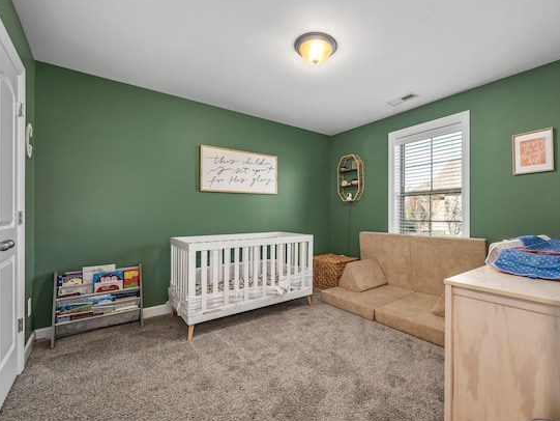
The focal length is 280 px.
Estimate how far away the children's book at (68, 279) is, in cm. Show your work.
Endpoints: (57, 280), (82, 277)
Actual size ≈ 21.2 cm
Size in pixels = √((82 - 57)² + (280 - 277)²) = 25 px
Depth = focal length · actual size / size in pixels = 280 · 21.2 / 25 = 237.4 cm
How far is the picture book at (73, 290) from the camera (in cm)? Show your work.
Endpoints: (57, 292), (93, 288)
Actual size ≈ 30.8 cm
Size in pixels = √((93 - 57)² + (292 - 288)²) = 36 px
Depth = focal length · actual size / size in pixels = 280 · 30.8 / 36 = 239.6 cm
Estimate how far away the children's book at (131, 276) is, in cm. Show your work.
Endpoints: (131, 267), (131, 288)
Actual size ≈ 19.3 cm
Size in pixels = 288 - 267 = 21 px
Depth = focal length · actual size / size in pixels = 280 · 19.3 / 21 = 257.3 cm
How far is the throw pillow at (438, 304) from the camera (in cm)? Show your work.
Endpoints: (444, 290), (443, 317)
Actual size ≈ 23.9 cm
Size in pixels = √((444 - 443)² + (317 - 290)²) = 27 px
Depth = focal length · actual size / size in pixels = 280 · 23.9 / 27 = 247.9 cm
